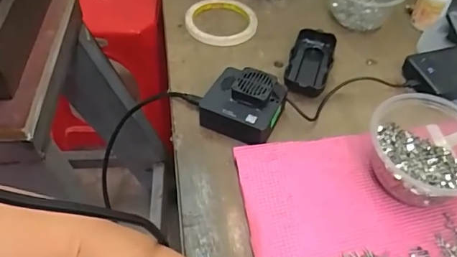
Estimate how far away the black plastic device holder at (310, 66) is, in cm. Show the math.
Edge pixels: (319, 31), (301, 94)
Physical size ≈ 8.5 cm
Apparent size = sqrt((319 - 301)^2 + (94 - 31)^2) = 66 px
Focal length ≈ 420 px
Distance from the camera = focal length * physical size / apparent size = 420 * 8.5 / 66 = 54.1 cm
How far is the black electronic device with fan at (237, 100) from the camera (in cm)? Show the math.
Edge pixels: (208, 90), (279, 118)
Physical size ≈ 8.4 cm
Apparent size = sqrt((279 - 208)^2 + (118 - 90)^2) = 76 px
Distance from the camera = focal length * physical size / apparent size = 420 * 8.4 / 76 = 46.4 cm
